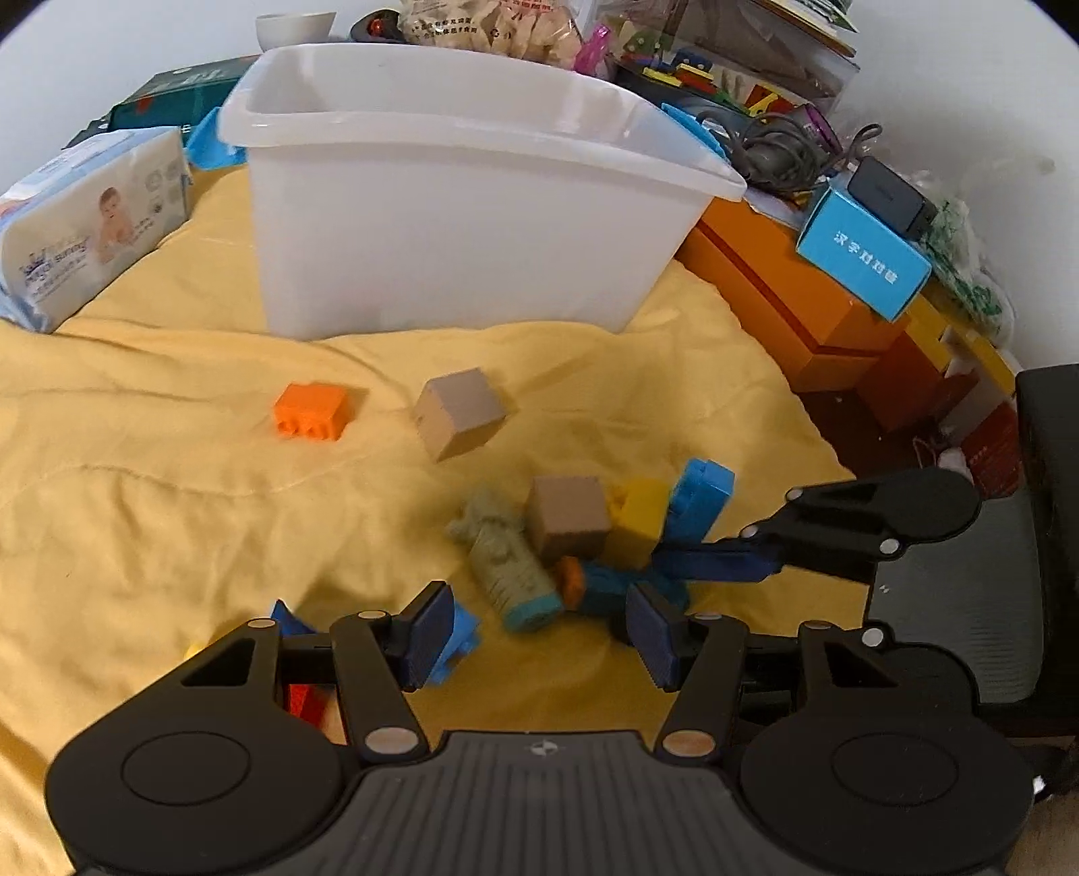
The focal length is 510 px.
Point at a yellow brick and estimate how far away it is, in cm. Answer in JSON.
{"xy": [638, 513], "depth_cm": 20.8}
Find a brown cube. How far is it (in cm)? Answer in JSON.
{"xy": [567, 516], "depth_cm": 20.1}
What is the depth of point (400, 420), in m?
0.23
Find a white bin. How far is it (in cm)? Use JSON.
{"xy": [459, 203], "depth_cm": 20.1}
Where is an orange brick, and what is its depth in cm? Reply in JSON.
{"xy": [314, 412], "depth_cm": 20.5}
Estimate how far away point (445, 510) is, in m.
0.21
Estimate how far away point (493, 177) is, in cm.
19.2
